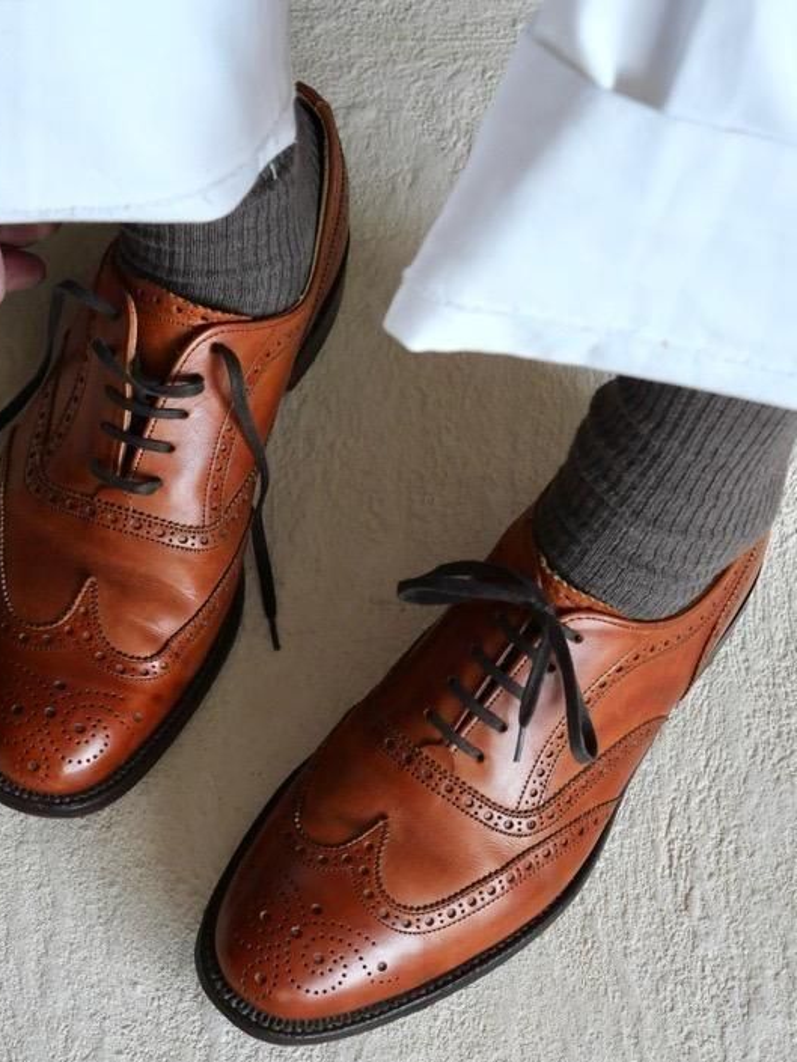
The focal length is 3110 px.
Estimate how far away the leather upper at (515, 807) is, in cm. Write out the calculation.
Opposite edges: (533, 508), (220, 1010)
Actual span across the view ≈ 21.3 cm
Span in the image = sqrt((533 - 220)^2 + (1010 - 508)^2) = 592 px
Depth = focal length * actual span / span in the image = 3110 * 21.3 / 592 = 111.9 cm
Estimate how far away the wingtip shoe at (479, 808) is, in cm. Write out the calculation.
Opposite edges: (531, 512), (221, 1014)
Actual span across the view ≈ 21.2 cm
Span in the image = sqrt((531 - 221)^2 + (1014 - 512)^2) = 590 px
Depth = focal length * actual span / span in the image = 3110 * 21.2 / 590 = 111.7 cm
